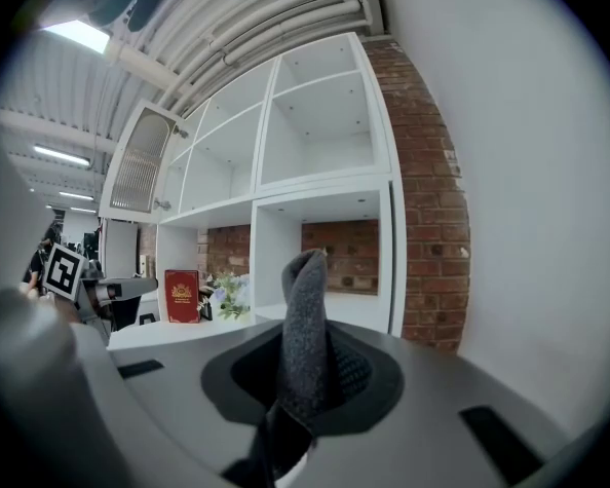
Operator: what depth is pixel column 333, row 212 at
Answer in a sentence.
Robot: It's roughly 0.377 m from the lens.
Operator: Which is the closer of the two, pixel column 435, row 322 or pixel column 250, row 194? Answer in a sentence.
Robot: Pixel column 250, row 194 is closer.
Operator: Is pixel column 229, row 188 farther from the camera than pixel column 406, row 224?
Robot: yes
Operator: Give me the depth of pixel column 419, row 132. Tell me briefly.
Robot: Somewhere near 0.456 m.
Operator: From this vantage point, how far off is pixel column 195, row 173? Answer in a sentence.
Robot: Pixel column 195, row 173 sits about 0.550 m away.
